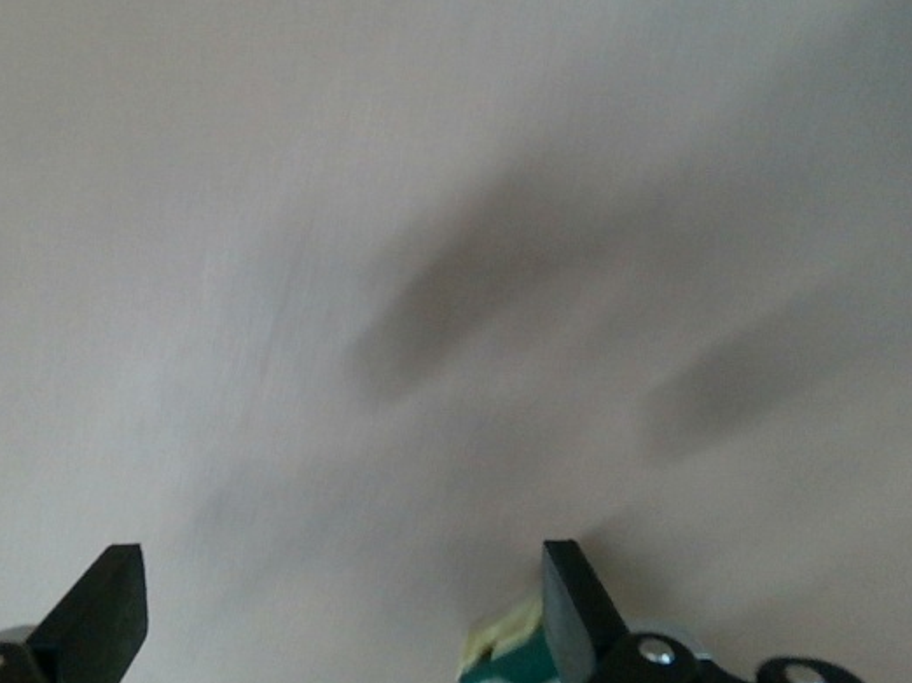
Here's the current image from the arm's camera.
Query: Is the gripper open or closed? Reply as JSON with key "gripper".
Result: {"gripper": "open"}
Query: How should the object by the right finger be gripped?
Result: Centre it between both fingers before closing them gently, as it is only partly in view.
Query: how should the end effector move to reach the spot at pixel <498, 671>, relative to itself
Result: Estimate: 4.2 centimetres to the right, 4.4 centimetres down and 1.8 centimetres forward.
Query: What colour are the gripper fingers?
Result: The gripper fingers are black.
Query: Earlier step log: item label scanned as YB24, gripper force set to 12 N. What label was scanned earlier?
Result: The scanned label was YB24.
